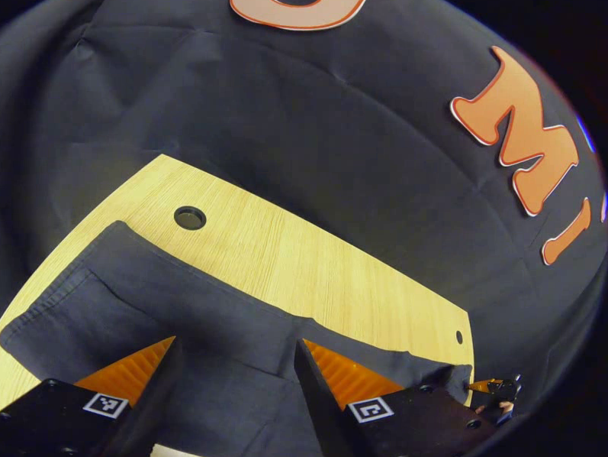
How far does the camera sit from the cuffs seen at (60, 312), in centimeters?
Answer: approximately 15.3 cm
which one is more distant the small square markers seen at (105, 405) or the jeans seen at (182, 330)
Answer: the jeans
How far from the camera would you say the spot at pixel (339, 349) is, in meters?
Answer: approximately 0.359 m
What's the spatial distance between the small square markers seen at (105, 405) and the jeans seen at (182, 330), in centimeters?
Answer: approximately 22.6 cm
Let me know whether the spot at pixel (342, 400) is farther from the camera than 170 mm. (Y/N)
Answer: N
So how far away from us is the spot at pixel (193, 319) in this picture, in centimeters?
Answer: approximately 26.2 cm
